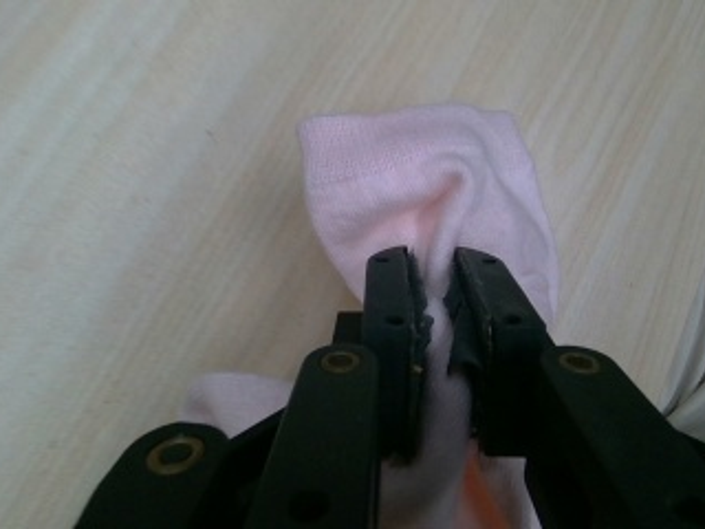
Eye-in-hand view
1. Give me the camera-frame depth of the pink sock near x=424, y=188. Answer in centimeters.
The depth is 11.2cm.
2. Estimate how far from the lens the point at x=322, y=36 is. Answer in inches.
It's about 6.1in away.
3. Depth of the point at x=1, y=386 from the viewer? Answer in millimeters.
Approximately 128mm.
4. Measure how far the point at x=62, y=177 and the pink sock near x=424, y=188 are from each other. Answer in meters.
Somewhere around 0.100m.
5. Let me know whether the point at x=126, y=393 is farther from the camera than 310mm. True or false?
false
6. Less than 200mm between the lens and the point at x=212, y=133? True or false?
true
